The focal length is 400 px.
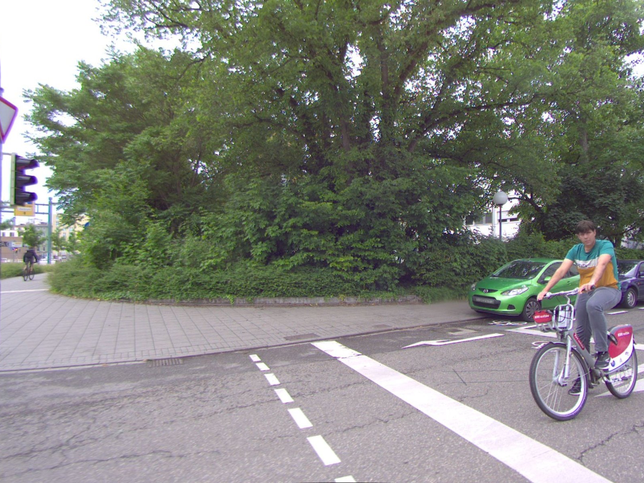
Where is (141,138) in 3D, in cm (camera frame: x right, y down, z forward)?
(-748, -412, 1699)

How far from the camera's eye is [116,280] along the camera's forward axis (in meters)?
12.8

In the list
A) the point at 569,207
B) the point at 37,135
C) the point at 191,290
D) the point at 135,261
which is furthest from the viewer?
the point at 37,135

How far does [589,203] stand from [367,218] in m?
13.1

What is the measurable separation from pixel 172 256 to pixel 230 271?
1960 mm

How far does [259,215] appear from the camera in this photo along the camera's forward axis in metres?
12.1

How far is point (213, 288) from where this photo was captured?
11.7 metres

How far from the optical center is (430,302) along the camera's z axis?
428 inches

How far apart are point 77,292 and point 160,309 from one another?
4.40 metres

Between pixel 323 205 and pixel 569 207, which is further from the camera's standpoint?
pixel 569 207

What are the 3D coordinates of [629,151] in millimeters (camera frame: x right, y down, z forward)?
(14433, -4047, 17775)

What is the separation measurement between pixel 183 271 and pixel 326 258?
435cm

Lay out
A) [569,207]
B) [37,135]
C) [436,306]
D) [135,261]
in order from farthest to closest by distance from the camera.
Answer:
[37,135]
[569,207]
[135,261]
[436,306]

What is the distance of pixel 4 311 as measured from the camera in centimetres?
911

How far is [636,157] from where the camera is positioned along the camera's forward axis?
21.0m

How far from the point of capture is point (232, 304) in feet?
34.2

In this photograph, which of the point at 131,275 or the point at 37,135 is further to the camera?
the point at 37,135

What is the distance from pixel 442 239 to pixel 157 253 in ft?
31.0

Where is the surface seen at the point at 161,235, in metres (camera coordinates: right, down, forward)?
(-5.23, -0.18, 13.35)

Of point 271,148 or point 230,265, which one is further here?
point 271,148

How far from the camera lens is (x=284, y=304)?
10.4 m

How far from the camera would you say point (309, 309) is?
384 inches

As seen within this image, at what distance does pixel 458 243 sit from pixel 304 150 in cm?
644
